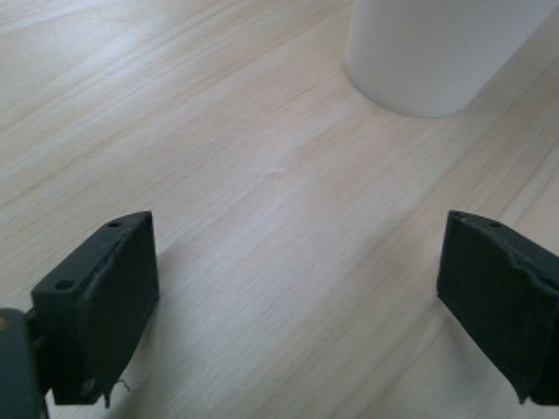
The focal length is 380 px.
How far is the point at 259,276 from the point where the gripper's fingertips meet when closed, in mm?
21

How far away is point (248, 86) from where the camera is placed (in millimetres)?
162

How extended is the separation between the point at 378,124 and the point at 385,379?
0.099 metres

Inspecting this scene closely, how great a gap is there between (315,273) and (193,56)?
110mm

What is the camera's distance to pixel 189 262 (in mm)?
124

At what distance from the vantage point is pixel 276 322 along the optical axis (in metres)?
0.118

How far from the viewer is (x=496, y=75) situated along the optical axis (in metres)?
0.183

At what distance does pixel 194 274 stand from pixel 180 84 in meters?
0.084

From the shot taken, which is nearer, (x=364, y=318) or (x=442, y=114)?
(x=364, y=318)

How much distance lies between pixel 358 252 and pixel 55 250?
0.333 feet

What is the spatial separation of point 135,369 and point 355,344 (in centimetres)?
6.6

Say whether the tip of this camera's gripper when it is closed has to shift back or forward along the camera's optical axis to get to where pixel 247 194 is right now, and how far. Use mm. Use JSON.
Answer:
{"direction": "forward", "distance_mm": 25}

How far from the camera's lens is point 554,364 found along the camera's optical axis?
69 mm

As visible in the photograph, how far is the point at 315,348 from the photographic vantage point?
11.5cm

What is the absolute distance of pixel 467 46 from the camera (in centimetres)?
13.5

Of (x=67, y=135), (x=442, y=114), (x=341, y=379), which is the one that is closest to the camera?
(x=341, y=379)

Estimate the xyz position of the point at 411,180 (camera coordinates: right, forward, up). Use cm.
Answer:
(5.1, 14.9, 1.1)

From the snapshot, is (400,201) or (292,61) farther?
(292,61)

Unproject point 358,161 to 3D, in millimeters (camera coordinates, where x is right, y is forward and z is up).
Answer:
(31, 151, 19)

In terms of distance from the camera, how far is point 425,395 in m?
0.112

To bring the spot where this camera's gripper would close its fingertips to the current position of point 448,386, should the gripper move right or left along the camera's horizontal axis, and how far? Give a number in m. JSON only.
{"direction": "right", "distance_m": 0.046}

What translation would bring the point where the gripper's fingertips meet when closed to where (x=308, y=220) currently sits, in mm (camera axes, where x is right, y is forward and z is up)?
(6, 22, 4)

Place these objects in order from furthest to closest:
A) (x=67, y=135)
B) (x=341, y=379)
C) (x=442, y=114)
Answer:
(x=442, y=114) → (x=67, y=135) → (x=341, y=379)

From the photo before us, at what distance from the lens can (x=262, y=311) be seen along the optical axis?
11.9 cm

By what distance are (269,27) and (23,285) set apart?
150 mm

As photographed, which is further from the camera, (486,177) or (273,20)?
(273,20)

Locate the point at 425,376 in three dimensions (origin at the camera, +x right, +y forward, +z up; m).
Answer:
(0.043, 0.114, -0.049)
